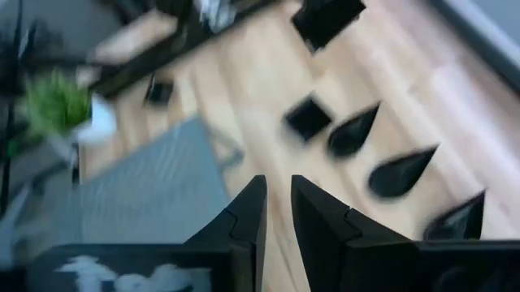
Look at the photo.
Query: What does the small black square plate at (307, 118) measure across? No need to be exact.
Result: 5 cm
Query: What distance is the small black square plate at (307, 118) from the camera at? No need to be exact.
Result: 41 cm
